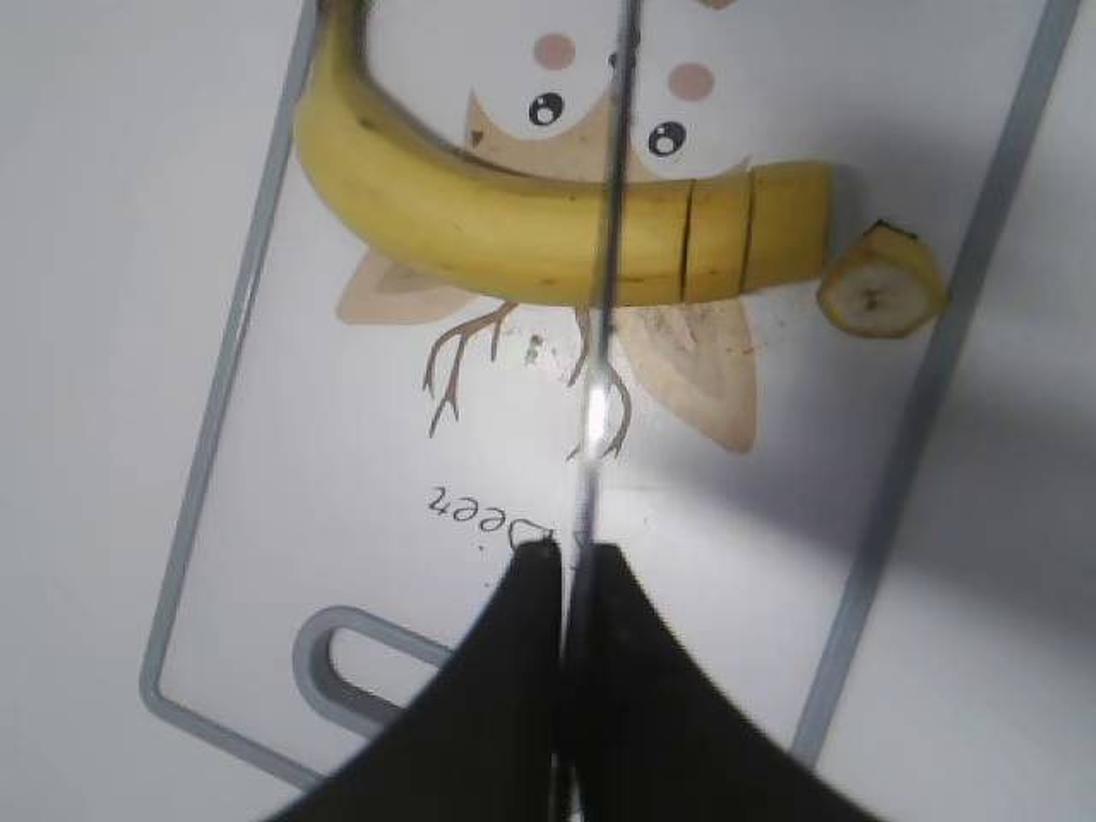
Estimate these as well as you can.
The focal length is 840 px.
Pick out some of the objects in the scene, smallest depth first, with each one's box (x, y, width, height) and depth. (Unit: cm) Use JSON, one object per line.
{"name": "banana slice", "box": [819, 221, 128, 118], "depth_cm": 21.0}
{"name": "yellow banana", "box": [295, 0, 536, 305], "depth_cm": 22.4}
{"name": "white cutting board", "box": [161, 0, 882, 772], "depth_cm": 27.4}

